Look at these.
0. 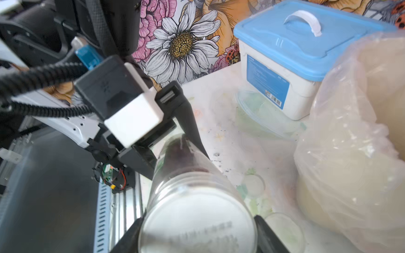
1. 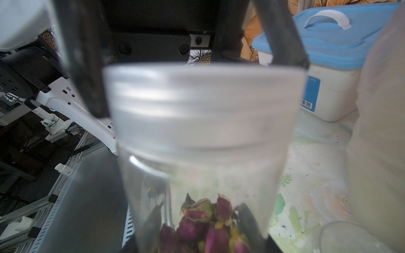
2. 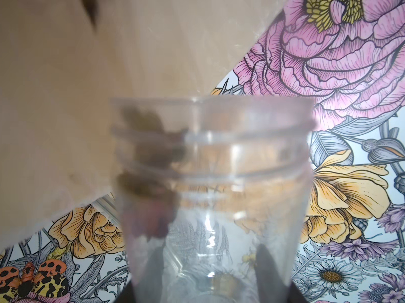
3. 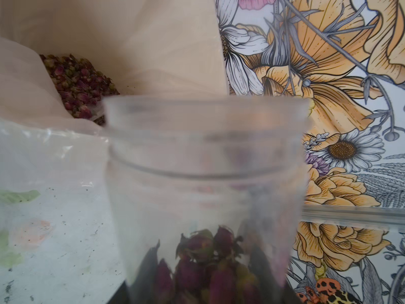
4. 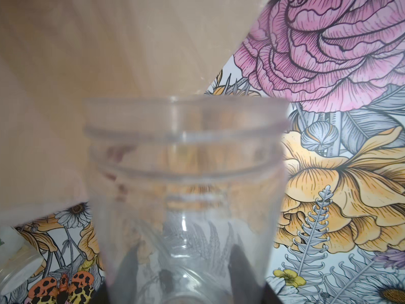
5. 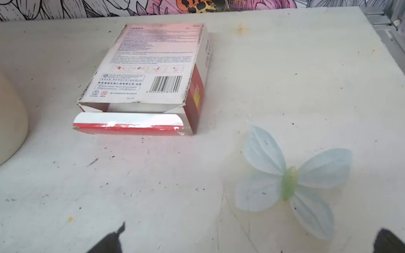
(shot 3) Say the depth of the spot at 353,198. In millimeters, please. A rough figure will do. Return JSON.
{"value_mm": 475}
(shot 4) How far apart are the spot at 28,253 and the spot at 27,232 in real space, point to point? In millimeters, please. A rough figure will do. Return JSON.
{"value_mm": 233}
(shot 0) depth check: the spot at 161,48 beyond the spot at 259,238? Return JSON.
{"value": true}
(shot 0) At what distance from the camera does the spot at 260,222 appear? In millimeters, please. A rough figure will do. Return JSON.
{"value_mm": 84}
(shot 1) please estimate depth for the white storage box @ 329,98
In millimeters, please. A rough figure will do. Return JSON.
{"value_mm": 353}
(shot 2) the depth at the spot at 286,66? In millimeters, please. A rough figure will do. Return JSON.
{"value_mm": 292}
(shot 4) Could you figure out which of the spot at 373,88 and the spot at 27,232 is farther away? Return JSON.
{"value": "spot at 27,232"}
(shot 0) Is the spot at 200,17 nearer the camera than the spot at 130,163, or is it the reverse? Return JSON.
{"value": "spot at 130,163"}
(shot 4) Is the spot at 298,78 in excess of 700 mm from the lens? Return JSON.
{"value": false}
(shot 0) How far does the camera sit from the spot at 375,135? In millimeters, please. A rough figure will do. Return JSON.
{"value_mm": 148}
